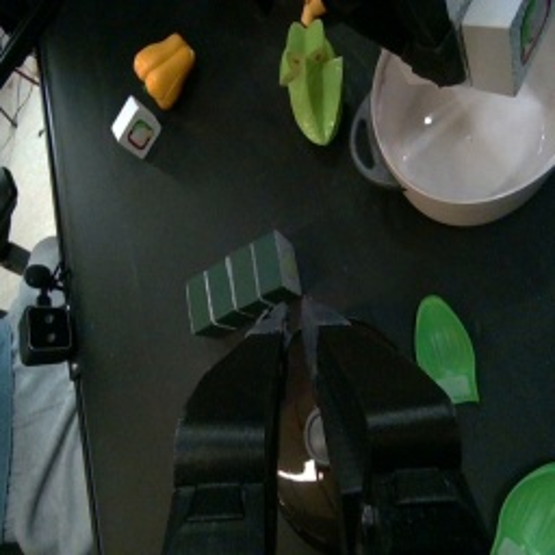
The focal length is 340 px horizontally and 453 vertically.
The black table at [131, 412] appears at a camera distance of 327mm.
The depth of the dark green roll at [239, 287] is 259mm.
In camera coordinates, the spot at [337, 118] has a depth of 262mm.
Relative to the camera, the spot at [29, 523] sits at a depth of 537mm.
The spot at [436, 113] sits 238mm from the camera.
